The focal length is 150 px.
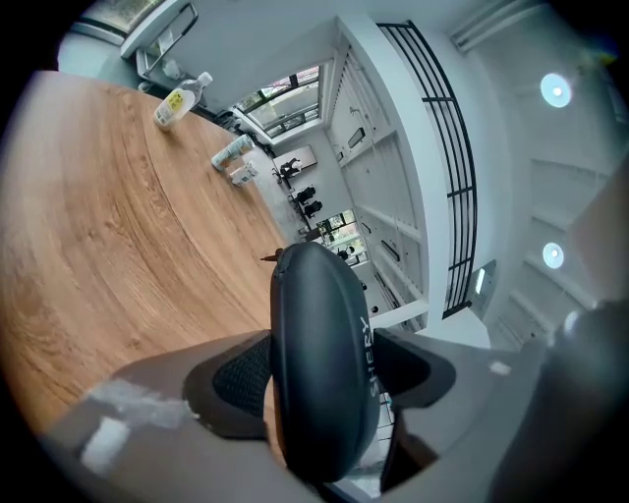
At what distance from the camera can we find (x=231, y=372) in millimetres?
53

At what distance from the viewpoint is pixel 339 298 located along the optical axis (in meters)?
0.093

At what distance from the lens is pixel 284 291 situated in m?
0.096

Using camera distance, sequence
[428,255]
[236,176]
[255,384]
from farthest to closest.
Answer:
[428,255]
[236,176]
[255,384]

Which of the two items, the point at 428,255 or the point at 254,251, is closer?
the point at 254,251

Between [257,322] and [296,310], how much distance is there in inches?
13.23

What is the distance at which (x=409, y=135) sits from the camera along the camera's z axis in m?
1.360

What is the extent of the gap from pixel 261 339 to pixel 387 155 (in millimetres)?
3184

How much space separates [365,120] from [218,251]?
346.6 cm

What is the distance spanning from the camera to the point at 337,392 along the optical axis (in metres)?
0.072

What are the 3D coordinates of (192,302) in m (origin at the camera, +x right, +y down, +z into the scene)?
(-0.227, 0.084, 0.211)

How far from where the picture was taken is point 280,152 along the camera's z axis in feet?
15.088

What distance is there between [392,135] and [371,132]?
80.4 cm

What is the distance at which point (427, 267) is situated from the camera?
228.1cm

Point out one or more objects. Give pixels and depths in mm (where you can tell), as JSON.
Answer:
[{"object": "bottle", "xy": [183, 96]}, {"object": "case", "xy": [324, 335], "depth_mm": 83}]

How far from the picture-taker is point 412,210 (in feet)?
7.836

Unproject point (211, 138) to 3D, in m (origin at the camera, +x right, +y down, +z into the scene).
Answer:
(-0.401, -0.437, 0.396)

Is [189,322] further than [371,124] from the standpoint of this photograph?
No
